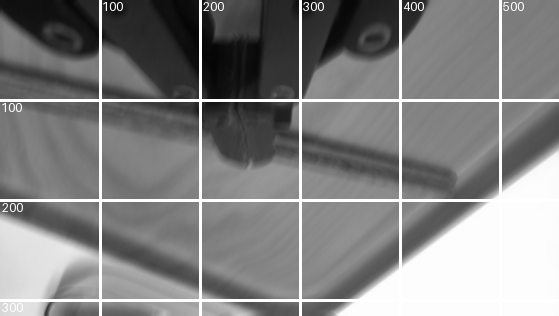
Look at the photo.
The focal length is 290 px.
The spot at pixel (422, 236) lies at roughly 0.132 m from the camera.
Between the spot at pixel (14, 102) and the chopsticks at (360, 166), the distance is 0.141 m.
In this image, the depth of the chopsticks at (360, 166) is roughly 0.122 m.
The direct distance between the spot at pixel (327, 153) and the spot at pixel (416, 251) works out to 0.066 m.
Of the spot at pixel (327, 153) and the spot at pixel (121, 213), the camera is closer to the spot at pixel (327, 153).
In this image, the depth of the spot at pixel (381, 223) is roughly 0.139 m.
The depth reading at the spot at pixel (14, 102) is 0.111 m.
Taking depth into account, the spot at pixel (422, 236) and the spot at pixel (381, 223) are 0.019 m apart.
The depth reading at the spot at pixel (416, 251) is 0.134 m.
